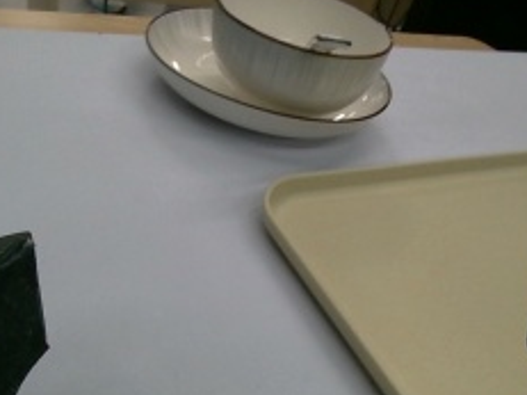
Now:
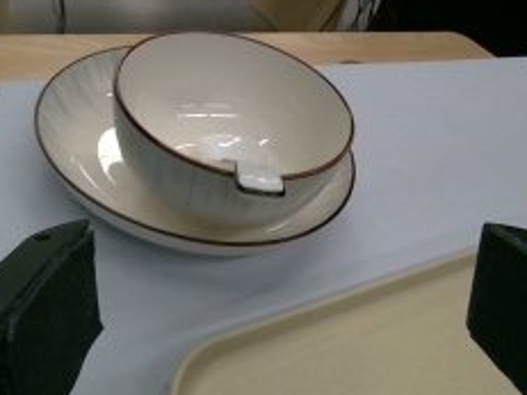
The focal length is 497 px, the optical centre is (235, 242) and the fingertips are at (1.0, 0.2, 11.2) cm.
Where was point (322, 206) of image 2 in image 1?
[367, 106]
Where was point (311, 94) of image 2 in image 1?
[357, 26]
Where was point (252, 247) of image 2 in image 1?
[317, 124]
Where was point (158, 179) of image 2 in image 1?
[249, 66]
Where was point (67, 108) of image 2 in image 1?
[171, 34]
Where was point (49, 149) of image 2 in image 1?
[162, 57]
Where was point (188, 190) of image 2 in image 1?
[272, 70]
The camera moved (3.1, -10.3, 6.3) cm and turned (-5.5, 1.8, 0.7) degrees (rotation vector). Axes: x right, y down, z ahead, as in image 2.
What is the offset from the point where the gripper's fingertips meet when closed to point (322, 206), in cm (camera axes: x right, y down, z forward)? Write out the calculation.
Same point in image 1: (367, 106)
Lens distortion: small
Without the rotation = (367, 106) rotated by (5.5, -1.8, -0.7) degrees = (352, 53)
Parallax in y = 53 - 206 = -153 px
Pixels from centre = 53 - 242 = -189 px
Depth = (focal length * move down - pixels from centre * move ahead) / parallax = (497 * (-10.3) - (-189) * 6.3) / (-153) = (-5119.1 - (-1190.7)) / (-153) = -3928.4 / (-153) = 25.7 cm
Right of the camera = (x - centre x) * depth / focal length = (322 - 235) * 25.7 / 497 = 4.5 cm
Down from the camera = (y - centre y) * depth / focal length = (206 - 242) * 25.7 / 497 = -1.9 cm
From the fingertips = (right, down, depth) - fingertips = (4.5, -1.9, 25.7) - (1.0, 0.2, 11.2) = (3.5, -2.1, 14.5) cm
Between the fingers? no
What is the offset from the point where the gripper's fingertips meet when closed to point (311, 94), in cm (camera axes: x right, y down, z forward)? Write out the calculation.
Same point in image 1: (357, 26)
Lens distortion: small
Without the rotation = (357, 26) rotated by (5.5, -1.8, -0.7) degrees = (343, -33)
Parallax in y = -33 - 94 = -127 px
Pixels from centre = -33 - 242 = -275 px
Depth = (focal length * move down - pixels from centre * move ahead) / parallax = (497 * (-10.3) - (-275) * 6.3) / (-127) = (-5119.1 - (-1732.5)) / (-127) = -3386.6 / (-127) = 26.7 cm
Right of the camera = (x - centre x) * depth / focal length = (311 - 235) * 26.7 / 497 = 4.1 cm
Down from the camera = (y - centre y) * depth / focal length = (94 - 242) * 26.7 / 497 = -8.0 cm
From the fingertips = (right, down, depth) - fingertips = (4.1, -8.0, 26.7) - (1.0, 0.2, 11.2) = (3.1, -8.2, 15.5) cm
Between the fingers? no
